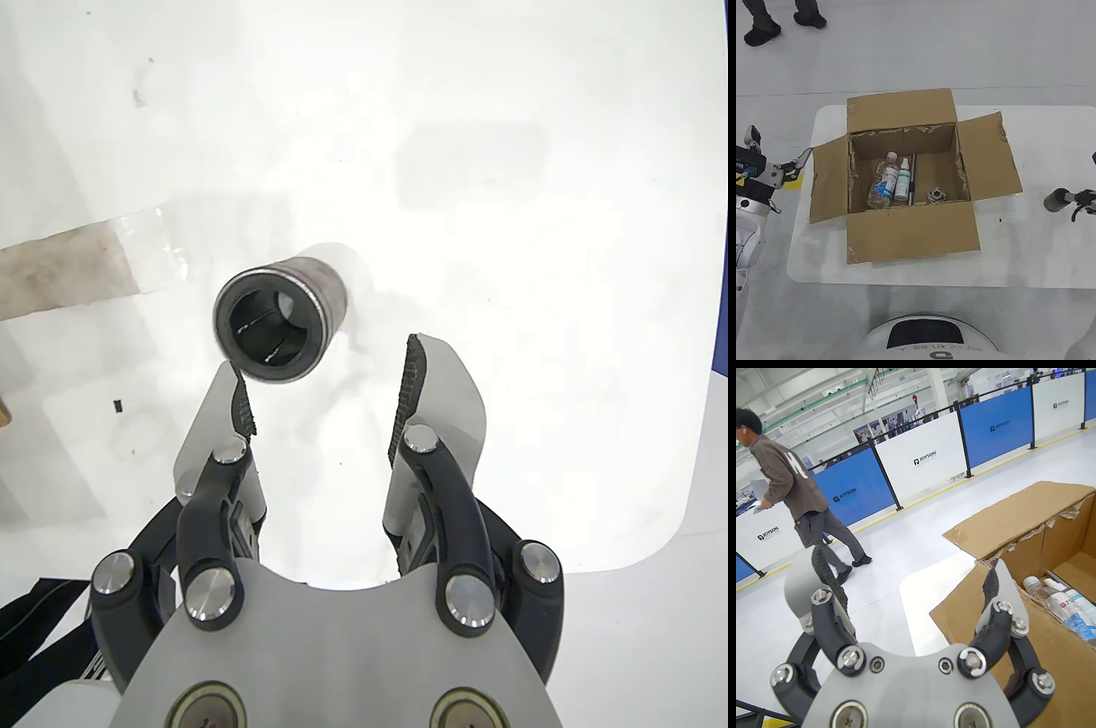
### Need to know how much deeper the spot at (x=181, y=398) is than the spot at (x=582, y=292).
Approximately 5.1 centimeters

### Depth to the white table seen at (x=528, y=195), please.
Approximately 19.0 centimeters

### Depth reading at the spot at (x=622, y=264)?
Approximately 19.7 centimeters

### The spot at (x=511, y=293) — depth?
Approximately 20.9 centimeters

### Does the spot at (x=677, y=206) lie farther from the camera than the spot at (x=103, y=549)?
No

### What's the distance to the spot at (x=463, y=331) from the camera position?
Approximately 21.9 centimeters

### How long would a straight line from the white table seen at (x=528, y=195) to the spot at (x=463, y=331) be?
Approximately 8.3 centimeters

